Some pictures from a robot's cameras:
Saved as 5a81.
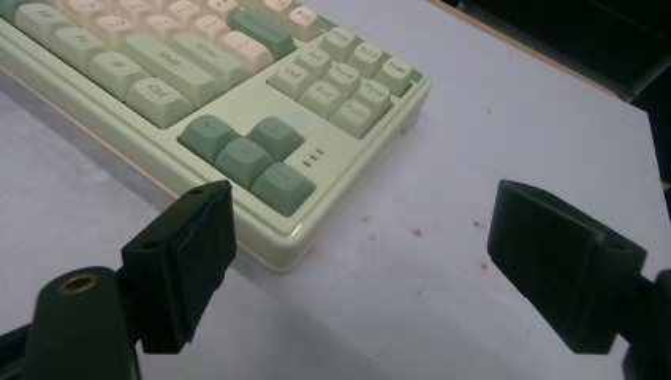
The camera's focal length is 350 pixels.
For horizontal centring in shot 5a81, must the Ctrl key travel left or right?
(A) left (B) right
(B)
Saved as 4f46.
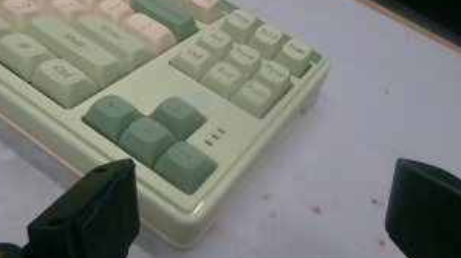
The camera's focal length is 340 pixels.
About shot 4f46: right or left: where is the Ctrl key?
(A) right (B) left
(B)
